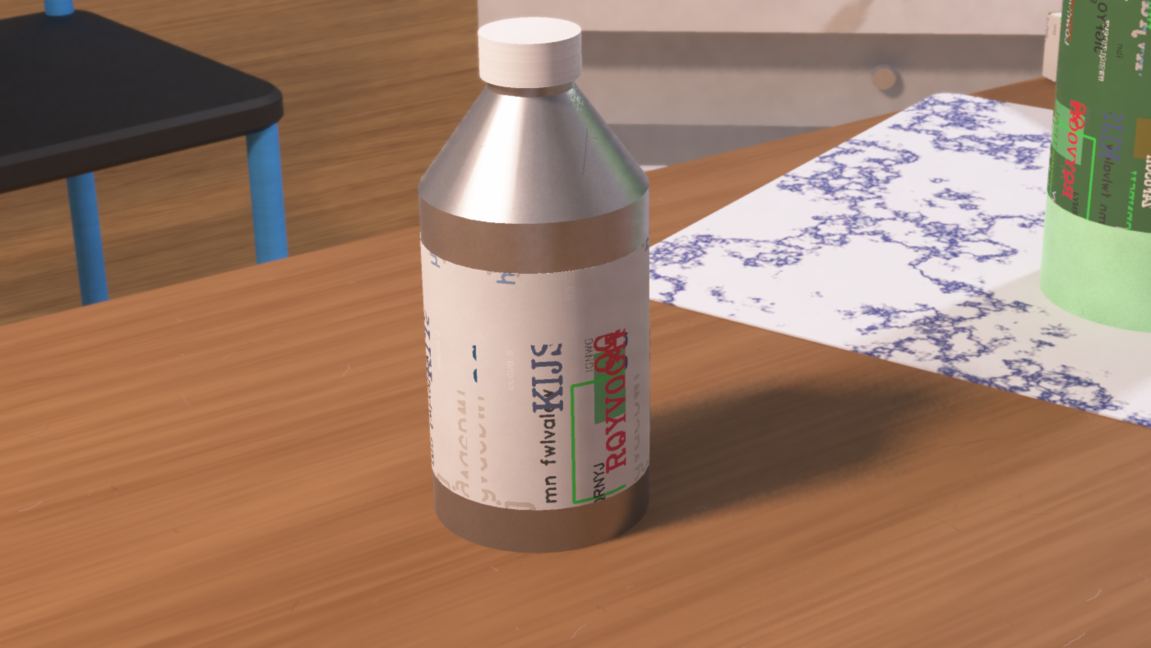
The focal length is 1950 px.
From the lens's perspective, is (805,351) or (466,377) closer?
(466,377)

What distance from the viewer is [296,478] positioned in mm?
646

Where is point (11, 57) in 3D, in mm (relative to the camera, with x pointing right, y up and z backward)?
(-520, 246, -1797)

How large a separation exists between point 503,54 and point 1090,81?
269mm

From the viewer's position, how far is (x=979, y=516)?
61.4 cm

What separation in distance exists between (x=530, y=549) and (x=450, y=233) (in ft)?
0.338

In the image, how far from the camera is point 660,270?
0.808 m

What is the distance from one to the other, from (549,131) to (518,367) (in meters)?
0.070

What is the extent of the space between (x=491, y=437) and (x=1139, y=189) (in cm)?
28.4

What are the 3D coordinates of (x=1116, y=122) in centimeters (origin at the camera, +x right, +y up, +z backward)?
(19.9, 7.4, -71.9)

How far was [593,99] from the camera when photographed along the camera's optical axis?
7.097 ft

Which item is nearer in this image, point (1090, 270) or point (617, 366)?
point (617, 366)

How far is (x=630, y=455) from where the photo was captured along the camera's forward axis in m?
0.601

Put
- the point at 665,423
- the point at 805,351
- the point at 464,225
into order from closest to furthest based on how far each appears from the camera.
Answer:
the point at 464,225 → the point at 665,423 → the point at 805,351

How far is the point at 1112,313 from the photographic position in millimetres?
745

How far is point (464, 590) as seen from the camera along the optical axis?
0.579m

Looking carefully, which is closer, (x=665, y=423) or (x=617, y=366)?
(x=617, y=366)

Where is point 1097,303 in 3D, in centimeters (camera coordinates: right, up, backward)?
(20.0, 0.8, -74.8)

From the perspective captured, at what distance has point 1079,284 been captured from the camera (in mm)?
752

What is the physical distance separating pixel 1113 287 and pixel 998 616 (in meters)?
0.222

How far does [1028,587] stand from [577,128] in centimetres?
18.9

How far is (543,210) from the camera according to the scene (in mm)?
556

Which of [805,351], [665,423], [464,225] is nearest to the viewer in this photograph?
[464,225]
